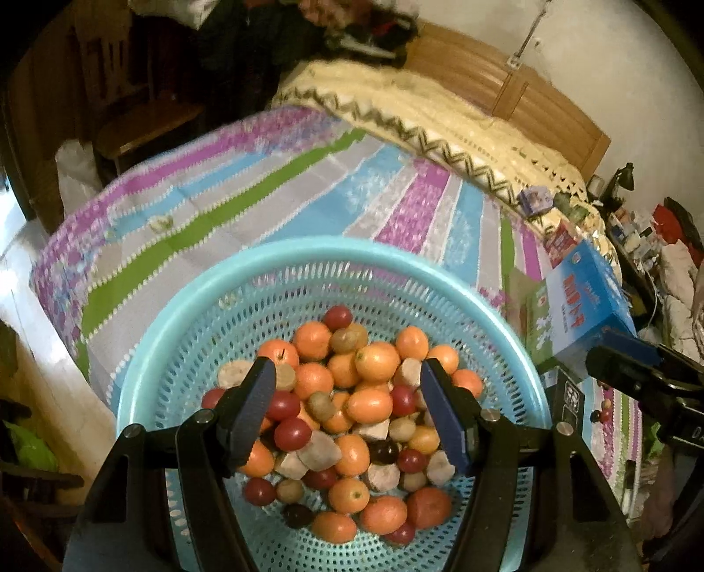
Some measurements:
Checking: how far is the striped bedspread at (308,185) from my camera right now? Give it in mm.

445 mm

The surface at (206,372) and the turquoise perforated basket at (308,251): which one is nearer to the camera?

the surface at (206,372)

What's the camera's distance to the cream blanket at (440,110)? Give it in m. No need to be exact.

0.83 m

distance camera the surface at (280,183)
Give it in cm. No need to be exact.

43 cm

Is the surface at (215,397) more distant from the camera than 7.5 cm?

yes

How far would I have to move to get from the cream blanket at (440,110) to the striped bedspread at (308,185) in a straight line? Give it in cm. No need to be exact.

77 cm

